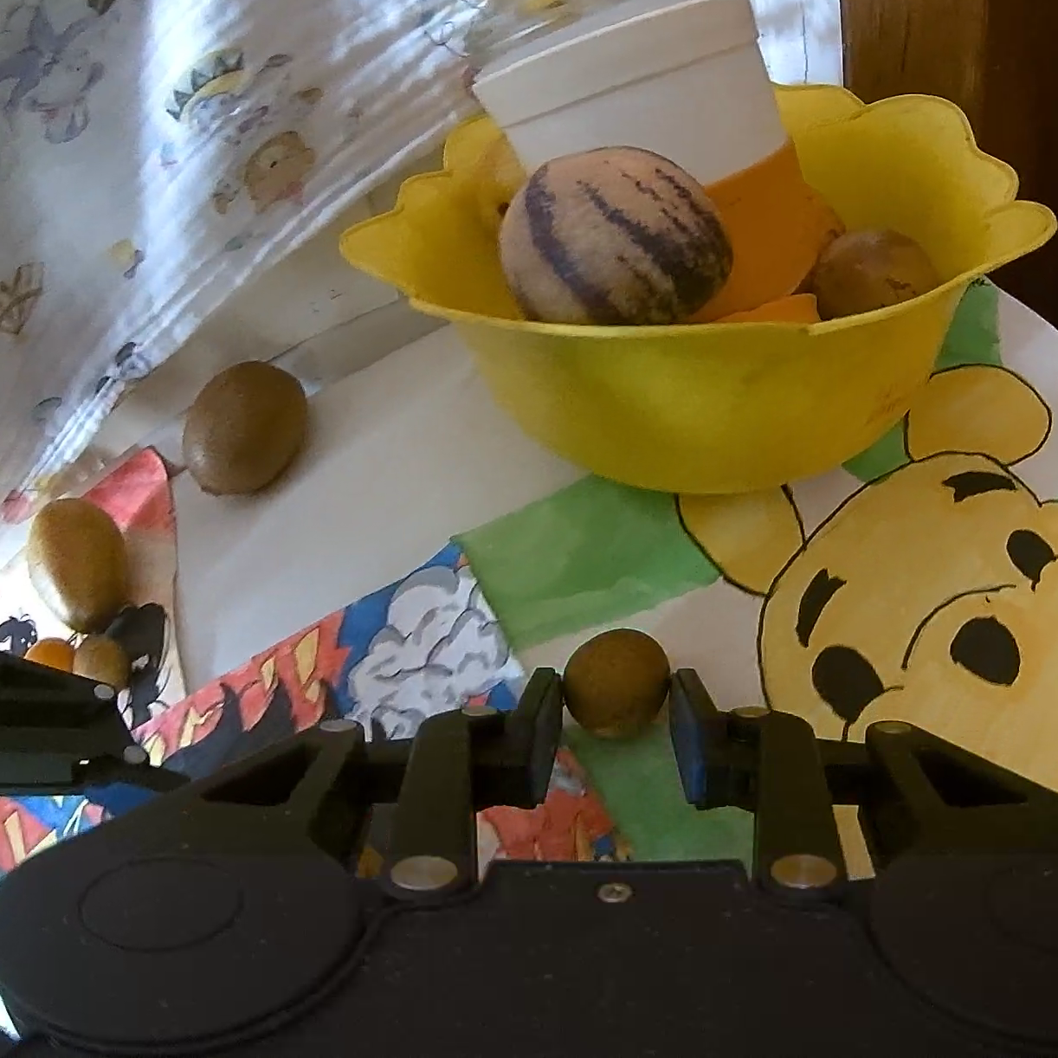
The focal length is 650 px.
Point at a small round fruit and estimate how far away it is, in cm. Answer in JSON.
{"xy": [617, 683], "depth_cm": 14.1}
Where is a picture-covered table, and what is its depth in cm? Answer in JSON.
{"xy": [349, 540], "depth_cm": 23.4}
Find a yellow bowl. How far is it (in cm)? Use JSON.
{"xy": [695, 419], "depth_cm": 15.8}
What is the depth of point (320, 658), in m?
0.20
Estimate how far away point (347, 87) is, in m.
0.19
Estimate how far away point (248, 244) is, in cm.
21.3
